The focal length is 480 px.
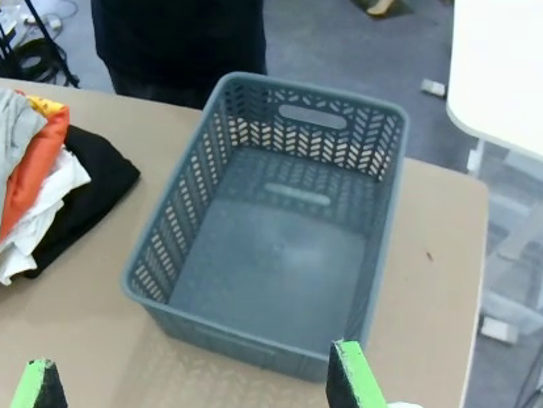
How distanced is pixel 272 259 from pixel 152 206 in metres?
0.171

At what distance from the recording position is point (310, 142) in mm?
613

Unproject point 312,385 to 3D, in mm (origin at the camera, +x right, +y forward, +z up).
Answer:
(47, 482, -190)

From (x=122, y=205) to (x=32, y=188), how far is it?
0.139 meters

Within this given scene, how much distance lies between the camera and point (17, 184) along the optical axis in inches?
19.01

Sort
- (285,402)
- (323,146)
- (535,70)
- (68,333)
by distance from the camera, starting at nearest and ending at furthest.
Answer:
(285,402) → (68,333) → (323,146) → (535,70)

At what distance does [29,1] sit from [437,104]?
1.687 m

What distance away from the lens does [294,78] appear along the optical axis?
2.028m

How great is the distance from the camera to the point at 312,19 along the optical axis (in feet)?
7.469

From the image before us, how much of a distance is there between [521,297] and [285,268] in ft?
4.115

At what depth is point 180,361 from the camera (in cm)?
49.4

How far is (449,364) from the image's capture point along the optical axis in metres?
0.494

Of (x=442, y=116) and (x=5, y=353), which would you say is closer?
(x=5, y=353)

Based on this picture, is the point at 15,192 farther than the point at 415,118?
No

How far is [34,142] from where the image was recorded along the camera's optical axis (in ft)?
1.634

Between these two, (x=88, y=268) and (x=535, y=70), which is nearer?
(x=88, y=268)

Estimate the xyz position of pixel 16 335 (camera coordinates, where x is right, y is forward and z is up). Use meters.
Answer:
(-0.304, 0.503, -0.155)

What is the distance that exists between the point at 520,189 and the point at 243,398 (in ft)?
5.120

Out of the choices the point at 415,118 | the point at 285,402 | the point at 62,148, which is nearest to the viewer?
the point at 285,402

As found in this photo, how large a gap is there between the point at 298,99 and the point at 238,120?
9.1 centimetres

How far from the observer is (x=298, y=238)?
0.577 metres

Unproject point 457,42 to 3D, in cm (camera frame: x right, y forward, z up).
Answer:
(34.8, 81.6, 30.1)

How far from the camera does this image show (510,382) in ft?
4.314
